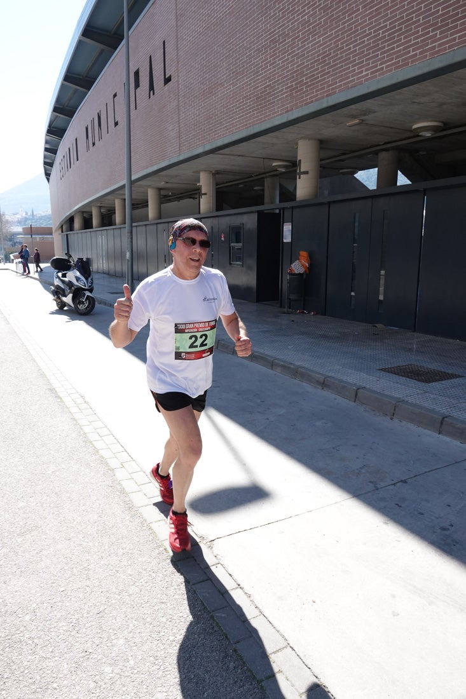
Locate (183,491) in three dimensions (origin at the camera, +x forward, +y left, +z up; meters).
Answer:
(3.33, 0.32, -0.92)

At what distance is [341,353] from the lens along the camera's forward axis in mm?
8430

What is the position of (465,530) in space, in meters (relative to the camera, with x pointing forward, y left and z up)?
(3.50, -1.58, -1.23)

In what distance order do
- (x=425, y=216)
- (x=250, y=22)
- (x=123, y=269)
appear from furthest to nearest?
1. (x=123, y=269)
2. (x=250, y=22)
3. (x=425, y=216)

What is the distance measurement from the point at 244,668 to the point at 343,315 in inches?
411

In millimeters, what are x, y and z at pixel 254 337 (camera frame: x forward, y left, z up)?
(10039, -420, 229)

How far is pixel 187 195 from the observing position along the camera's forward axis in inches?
1059

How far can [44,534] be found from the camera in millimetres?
3473

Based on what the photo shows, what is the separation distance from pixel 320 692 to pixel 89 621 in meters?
1.18

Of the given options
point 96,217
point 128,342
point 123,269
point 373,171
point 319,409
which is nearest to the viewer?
point 128,342

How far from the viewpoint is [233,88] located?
1290cm

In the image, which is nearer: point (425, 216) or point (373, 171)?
point (425, 216)

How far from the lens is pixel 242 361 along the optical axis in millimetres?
8875

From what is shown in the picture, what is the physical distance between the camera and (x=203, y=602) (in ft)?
9.14

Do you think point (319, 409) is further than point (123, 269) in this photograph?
No

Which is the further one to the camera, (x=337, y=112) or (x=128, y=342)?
(x=337, y=112)

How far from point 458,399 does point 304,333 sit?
4642mm

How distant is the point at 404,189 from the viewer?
1003cm

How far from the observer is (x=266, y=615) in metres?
2.68

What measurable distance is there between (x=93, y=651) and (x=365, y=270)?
33.3 feet

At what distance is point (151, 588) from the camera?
9.52 ft

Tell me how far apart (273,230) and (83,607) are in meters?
13.3

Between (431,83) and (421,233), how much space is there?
108 inches
